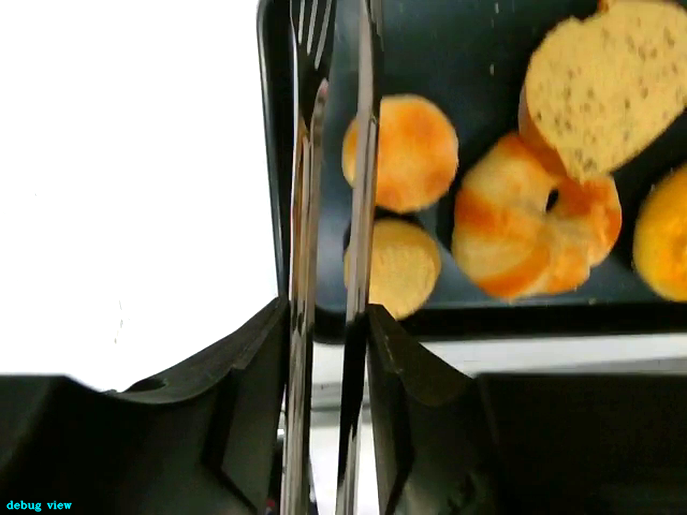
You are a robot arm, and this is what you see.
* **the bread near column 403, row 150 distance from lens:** 23 centimeters
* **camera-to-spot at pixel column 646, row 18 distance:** 22 centimeters
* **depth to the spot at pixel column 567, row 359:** 35 centimeters
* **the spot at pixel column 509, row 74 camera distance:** 25 centimeters
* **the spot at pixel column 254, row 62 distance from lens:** 24 centimeters
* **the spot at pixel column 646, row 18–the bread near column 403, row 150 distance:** 15 centimeters
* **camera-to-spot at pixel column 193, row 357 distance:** 9 centimeters
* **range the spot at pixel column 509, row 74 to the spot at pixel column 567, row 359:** 23 centimeters
